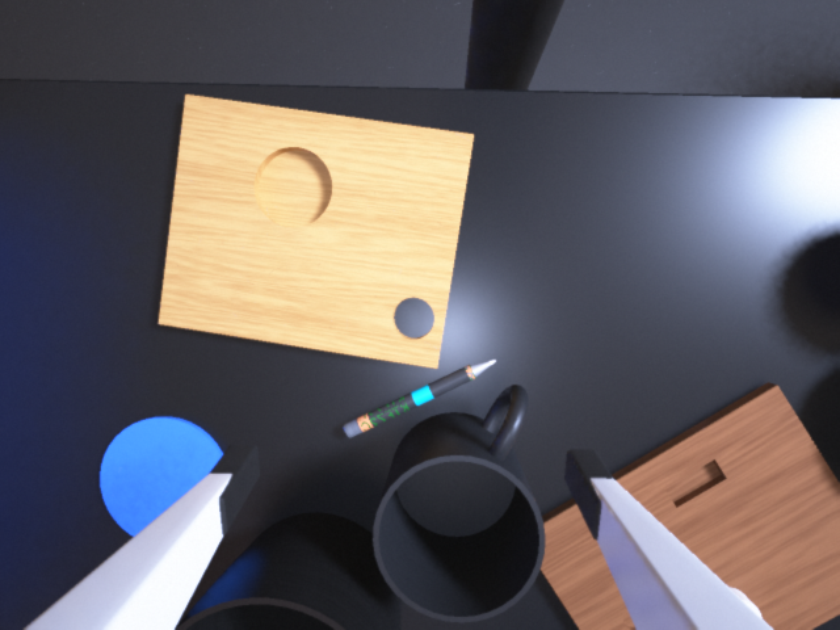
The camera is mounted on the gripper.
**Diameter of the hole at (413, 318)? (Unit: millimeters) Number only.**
28

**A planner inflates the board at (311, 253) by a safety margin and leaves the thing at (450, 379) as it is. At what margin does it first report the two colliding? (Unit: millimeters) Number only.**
7

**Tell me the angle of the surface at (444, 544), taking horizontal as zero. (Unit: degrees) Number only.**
90

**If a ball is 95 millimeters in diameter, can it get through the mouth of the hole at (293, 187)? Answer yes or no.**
no

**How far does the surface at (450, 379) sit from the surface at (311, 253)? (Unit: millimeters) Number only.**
124

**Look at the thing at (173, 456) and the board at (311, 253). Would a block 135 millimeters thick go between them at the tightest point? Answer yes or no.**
no

